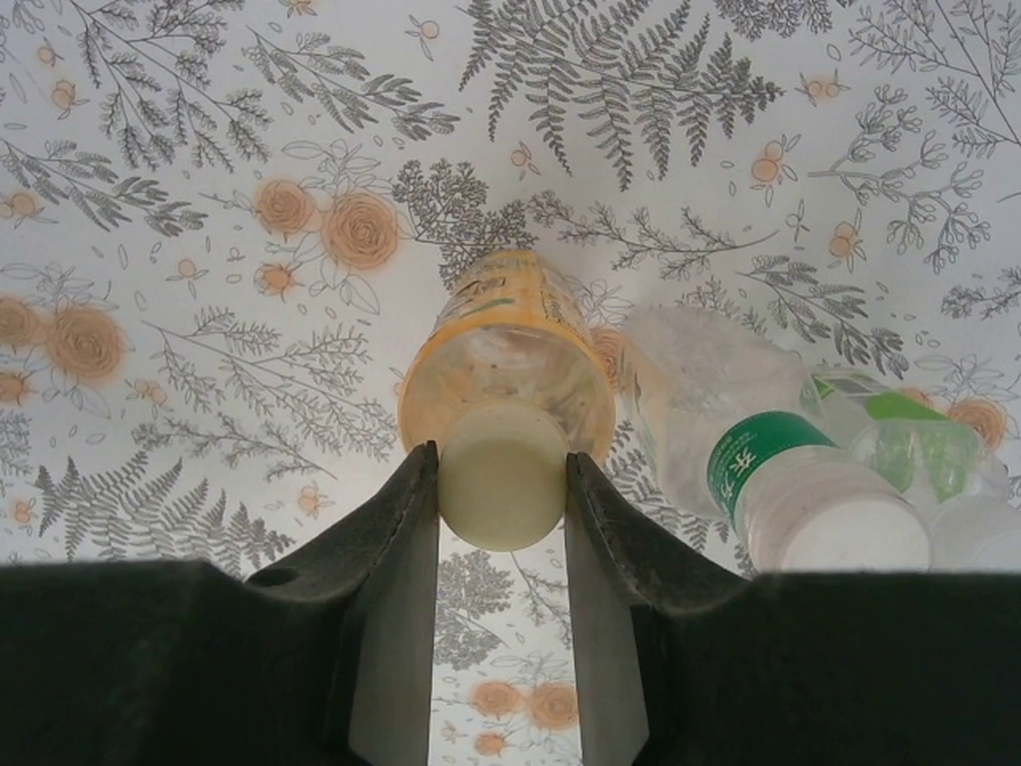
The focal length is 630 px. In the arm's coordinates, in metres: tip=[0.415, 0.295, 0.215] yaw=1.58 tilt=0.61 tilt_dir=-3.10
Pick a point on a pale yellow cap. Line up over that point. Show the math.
Pale yellow cap: pixel (501, 481)
Where the gripper would land: (506, 461)
Offset right in the image ≈ -0.001 m
Offset up in the image ≈ -0.002 m
Image right, in the arm's axes = (cos(yaw), sin(yaw)) = (cos(1.58), sin(1.58)) = (-0.009, 1.000)
Image up, in the arm's axes = (-sin(yaw), cos(yaw)) = (-1.000, -0.009)
Move = offset right * image right + offset up * image up = -0.001 * (-0.009, 1.000) + (-0.002) * (-1.000, -0.009) = (0.002, -0.001) m
New position = tip + move = (0.415, 0.295) + (0.002, -0.001) = (0.417, 0.294) m
Length of the move = sqrt(0.002^2 + (-0.001)^2) = 0.002 m
Already lined up (within 0.02 m)? 0.002 < 0.02, so yes
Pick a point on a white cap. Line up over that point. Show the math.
White cap: pixel (838, 535)
Where the gripper would land: (506, 461)
Offset right in the image ≈ 0.081 m
Offset up in the image ≈ -0.018 m
Image right, in the arm's axes = (cos(yaw), sin(yaw)) = (cos(1.58), sin(1.58)) = (-0.009, 1.000)
Image up, in the arm's axes = (-sin(yaw), cos(yaw)) = (-1.000, -0.009)
Move = offset right * image right + offset up * image up = 0.081 * (-0.009, 1.000) + (-0.018) * (-1.000, -0.009) = (0.017, 0.081) m
New position = tip + move = (0.415, 0.295) + (0.017, 0.081) = (0.432, 0.376) m
Length of the move = sqrt(0.017^2 + 0.081^2) = 0.083 m
Already lined up (within 0.02 m)? 0.083 >= 0.02, so no
